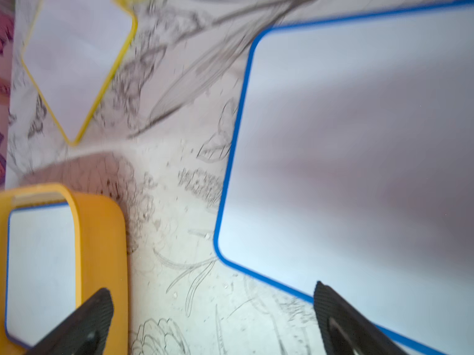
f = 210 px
How far are you from the blue-framed whiteboard at [367, 199]? Measure from the fingertips. I need it in inches. Leave out the unit.

5.3

